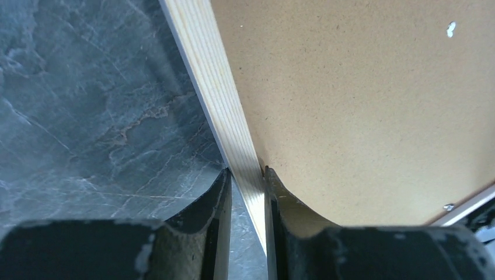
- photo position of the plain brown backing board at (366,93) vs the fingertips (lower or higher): Higher.
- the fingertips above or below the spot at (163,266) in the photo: Above.
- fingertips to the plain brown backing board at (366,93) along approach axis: 4.5 cm.
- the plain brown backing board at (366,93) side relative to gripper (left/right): Right.
